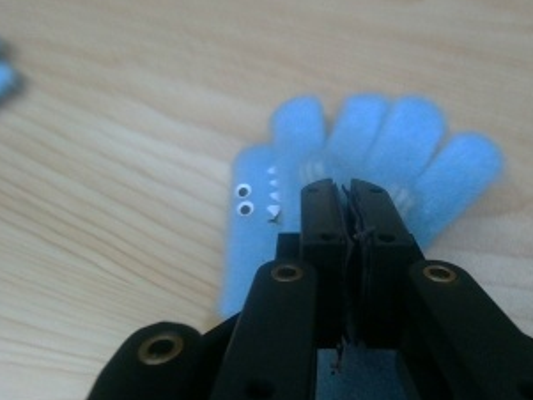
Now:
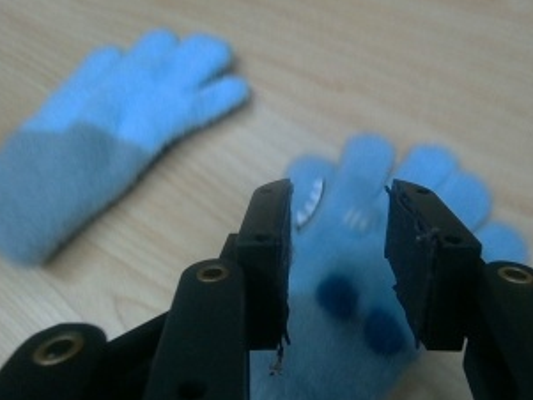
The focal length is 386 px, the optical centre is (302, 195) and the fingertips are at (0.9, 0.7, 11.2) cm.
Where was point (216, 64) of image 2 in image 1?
out of view
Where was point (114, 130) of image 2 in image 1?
out of view
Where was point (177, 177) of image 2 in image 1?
out of view
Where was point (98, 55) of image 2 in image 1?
out of view
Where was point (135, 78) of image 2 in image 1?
out of view
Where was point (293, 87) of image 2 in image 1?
[66, 67]
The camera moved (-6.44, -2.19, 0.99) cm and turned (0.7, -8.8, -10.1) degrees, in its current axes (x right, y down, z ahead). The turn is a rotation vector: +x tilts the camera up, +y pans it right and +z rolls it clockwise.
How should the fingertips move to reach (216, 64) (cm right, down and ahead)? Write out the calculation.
Match in image 1: out of view, so can't triangulate
Depth ≈ 17.7 cm
Right of the camera = (x - centre x) · depth / focal length = (216 - 302) · 17.7 / 386 = -3.9 cm
Down from the camera = (y - centre y) · depth / focal length = (64 - 195) · 17.7 / 386 = -6.0 cm
Offset = (right, down, depth) - fingertips = (-3.9, -6.0, 17.7) - (0.9, 0.7, 11.2) = (-4.8, -6.7, 6.5) cm
Would the fingertips close on that exact spot? no
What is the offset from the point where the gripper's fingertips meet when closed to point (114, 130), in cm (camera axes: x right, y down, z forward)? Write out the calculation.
Match in image 1: out of view, so can't triangulate
Depth ≈ 16.1 cm
Right of the camera = (x - centre x) · depth / focal length = (114 - 302) · 16.1 / 386 = -7.8 cm
Down from the camera = (y - centre y) · depth / focal length = (130 - 195) · 16.1 / 386 = -2.7 cm
Offset = (right, down, depth) - fingertips = (-7.8, -2.7, 16.1) - (0.9, 0.7, 11.2) = (-8.7, -3.4, 4.9) cm
Would the fingertips close on that exact spot? no
